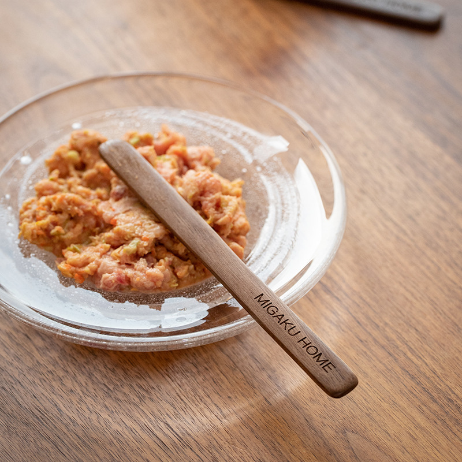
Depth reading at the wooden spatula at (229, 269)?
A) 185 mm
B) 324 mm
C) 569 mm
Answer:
B
